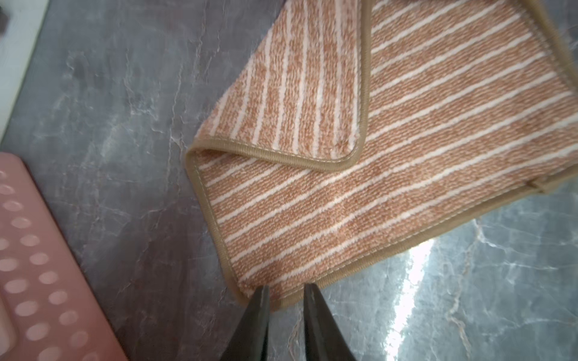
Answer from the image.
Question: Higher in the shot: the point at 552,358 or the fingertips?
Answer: The fingertips.

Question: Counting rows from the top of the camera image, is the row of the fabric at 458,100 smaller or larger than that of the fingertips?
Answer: Smaller.

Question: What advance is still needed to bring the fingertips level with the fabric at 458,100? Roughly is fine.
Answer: 8 centimeters.

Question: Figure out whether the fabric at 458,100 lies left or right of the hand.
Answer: Right.

